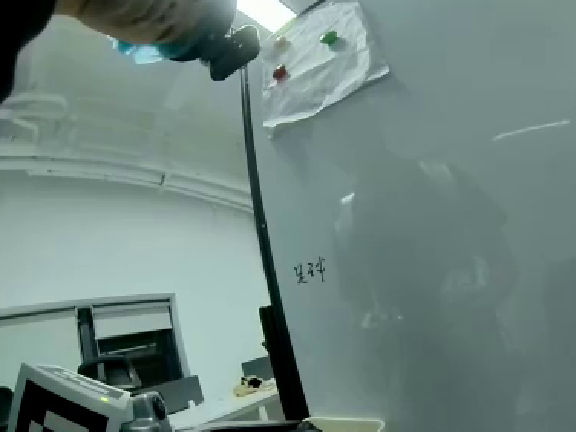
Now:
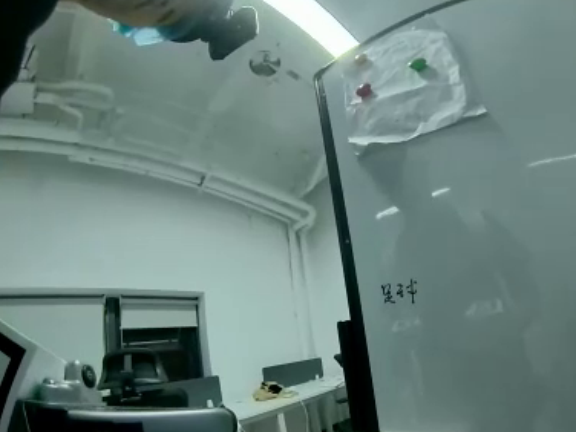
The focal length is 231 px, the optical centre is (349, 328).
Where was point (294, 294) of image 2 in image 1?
hidden
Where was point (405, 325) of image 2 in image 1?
[318, 305]
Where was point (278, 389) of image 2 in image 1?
[257, 383]
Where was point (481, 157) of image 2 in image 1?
[384, 119]
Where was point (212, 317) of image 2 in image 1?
[184, 317]
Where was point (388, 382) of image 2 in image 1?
[311, 365]
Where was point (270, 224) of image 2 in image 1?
[236, 216]
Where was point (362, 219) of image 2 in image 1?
[275, 202]
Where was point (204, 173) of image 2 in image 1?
[164, 172]
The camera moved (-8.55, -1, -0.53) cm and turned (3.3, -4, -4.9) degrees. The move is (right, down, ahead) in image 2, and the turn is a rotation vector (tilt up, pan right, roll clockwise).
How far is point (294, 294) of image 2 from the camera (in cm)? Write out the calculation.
In image 1: hidden, so can't triangulate
Estimated depth: about 271.5 cm
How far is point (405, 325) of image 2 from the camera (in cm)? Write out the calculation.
In image 1: (318, 305)
Lens distortion: small
With the camera's turn undone = (318, 305) rotated by (-3.3, 4, 4.9) degrees = (336, 317)
Shift in x = 336 - 405 = -69 px
Pixels from centre = 336 - 349 = -13 px
Depth = (focal length * move right - pixels from centre * move ahead) / shift = (231 * (-8.55) - (-13) * (-0.53)) / (-69) = (-1975.05 - 6.89) / (-69) = -1981.94 / (-69) = 28.7 cm
